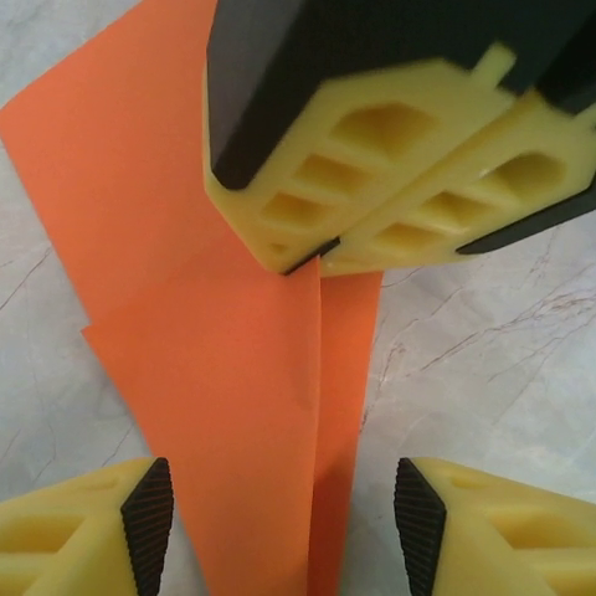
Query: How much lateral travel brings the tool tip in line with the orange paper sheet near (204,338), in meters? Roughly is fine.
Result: left 0.02
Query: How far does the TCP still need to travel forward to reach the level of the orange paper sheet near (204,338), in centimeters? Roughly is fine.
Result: 4
